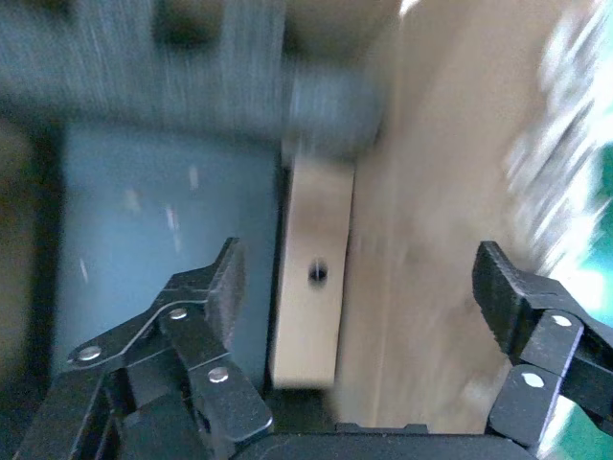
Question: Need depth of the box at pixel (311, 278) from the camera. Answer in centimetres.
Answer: 35.1

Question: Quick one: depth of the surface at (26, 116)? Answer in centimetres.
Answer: 30.4

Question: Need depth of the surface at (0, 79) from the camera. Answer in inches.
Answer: 10.1

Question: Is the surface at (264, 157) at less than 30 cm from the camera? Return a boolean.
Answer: false

